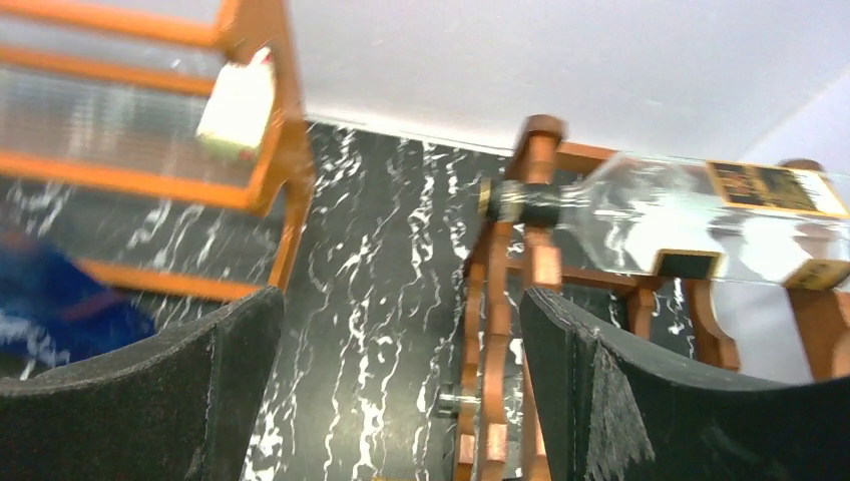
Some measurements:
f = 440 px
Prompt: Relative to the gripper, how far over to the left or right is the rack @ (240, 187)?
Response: left 15.7 cm

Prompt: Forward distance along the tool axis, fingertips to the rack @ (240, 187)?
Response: 21.0 cm

